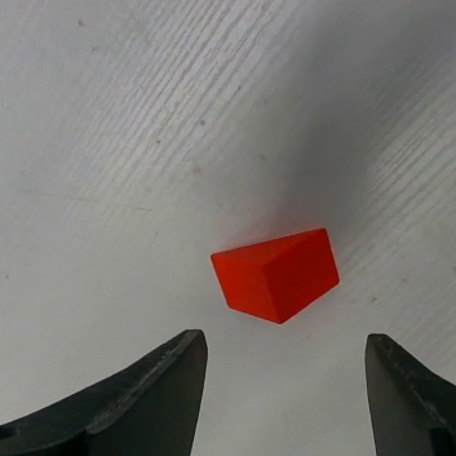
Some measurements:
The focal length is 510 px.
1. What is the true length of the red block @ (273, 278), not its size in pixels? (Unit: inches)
1.8
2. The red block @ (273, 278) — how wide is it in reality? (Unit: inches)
1.2
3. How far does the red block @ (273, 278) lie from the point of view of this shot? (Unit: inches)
7.3
